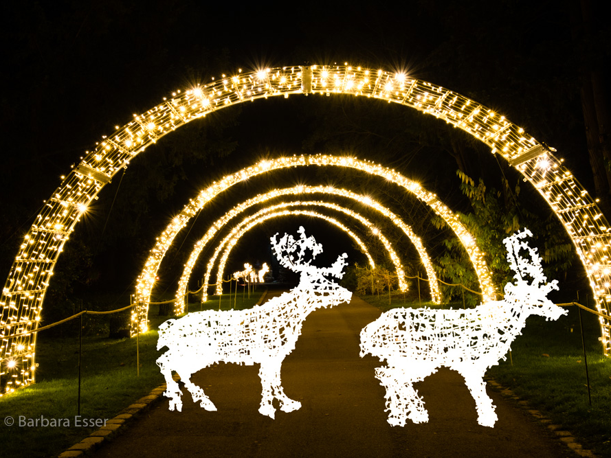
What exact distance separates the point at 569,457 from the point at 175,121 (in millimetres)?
7228

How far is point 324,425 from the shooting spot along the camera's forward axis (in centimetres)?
591

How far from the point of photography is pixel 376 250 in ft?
92.4

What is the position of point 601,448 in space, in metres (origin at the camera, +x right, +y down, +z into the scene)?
(2.63, 1.96, 4.96)

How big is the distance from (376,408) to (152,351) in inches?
270

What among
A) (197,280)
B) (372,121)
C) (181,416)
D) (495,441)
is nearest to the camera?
(495,441)

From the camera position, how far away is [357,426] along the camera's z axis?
19.2 ft

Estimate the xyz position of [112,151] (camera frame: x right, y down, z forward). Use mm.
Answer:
(-3041, -1224, 8977)

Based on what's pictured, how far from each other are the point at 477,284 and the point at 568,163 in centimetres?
595

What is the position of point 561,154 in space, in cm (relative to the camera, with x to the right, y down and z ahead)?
(599, -175, 1308)

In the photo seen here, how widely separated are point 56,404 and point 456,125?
23.9 ft

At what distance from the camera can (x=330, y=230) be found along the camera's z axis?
149 feet

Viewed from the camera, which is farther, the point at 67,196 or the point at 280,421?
the point at 67,196

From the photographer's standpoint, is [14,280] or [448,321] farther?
[14,280]

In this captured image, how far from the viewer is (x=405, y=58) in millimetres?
19855

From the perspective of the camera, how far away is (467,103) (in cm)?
912

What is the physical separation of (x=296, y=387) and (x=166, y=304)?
16.1m

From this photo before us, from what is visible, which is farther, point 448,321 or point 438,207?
point 438,207

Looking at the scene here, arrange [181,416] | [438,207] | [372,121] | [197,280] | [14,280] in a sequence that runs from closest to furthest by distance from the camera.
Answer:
[181,416]
[14,280]
[438,207]
[372,121]
[197,280]

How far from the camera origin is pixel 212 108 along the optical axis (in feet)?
30.1

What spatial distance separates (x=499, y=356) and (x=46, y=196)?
1057 cm

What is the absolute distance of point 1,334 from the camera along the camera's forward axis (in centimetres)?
822

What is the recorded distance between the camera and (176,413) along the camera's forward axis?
6653 mm
